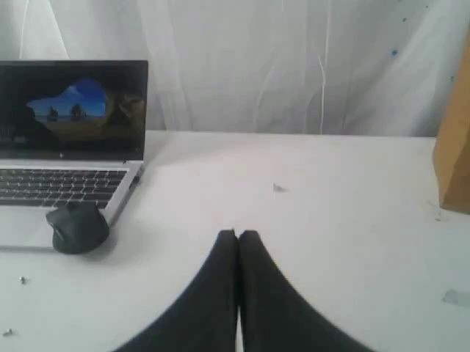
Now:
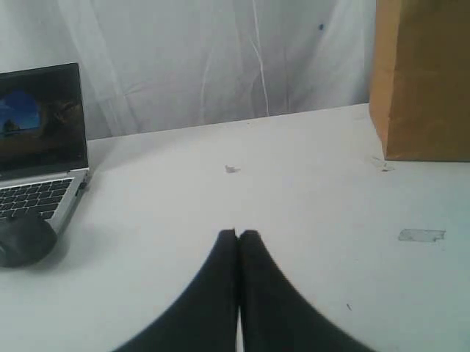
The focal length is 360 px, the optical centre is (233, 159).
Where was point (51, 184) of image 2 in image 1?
[107, 173]
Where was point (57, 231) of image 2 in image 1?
[109, 223]
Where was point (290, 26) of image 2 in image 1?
[361, 47]
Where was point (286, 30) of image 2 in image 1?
[357, 50]
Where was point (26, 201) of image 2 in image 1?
[83, 186]
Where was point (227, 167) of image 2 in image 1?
[275, 185]
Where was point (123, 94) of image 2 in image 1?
[182, 89]
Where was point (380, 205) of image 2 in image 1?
[429, 259]
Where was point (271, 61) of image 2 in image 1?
[335, 79]
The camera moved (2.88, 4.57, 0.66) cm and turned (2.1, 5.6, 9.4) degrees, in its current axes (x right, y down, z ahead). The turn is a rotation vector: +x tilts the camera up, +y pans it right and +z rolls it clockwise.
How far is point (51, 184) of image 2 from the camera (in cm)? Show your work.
In image 1: (107, 173)
Lens distortion: small
With the camera's turn undone = (107, 173) rotated by (-2.1, -5.6, -9.4) degrees = (71, 211)
Shift in y = 211 - 184 = 27 px
Pixels from centre = 211 - 159 = 52 px
Depth = (focal length * move down - pixels from centre * move ahead) / shift = (360 * 4.57 - 52 * 0.66) / 27 = (1645.2 - 34.32) / 27 = 1610.88 / 27 = 59.7 cm
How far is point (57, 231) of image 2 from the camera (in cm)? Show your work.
In image 1: (109, 223)
Lens distortion: small
With the camera's turn undone = (109, 223) rotated by (-2.1, -5.6, -9.4) degrees = (81, 263)
Shift in y = 263 - 231 = 32 px
Pixels from centre = 263 - 159 = 104 px
Depth = (focal length * move down - pixels from centre * move ahead) / shift = (360 * 4.57 - 104 * 0.66) / 32 = (1645.2 - 68.64) / 32 = 1576.56 / 32 = 49.3 cm
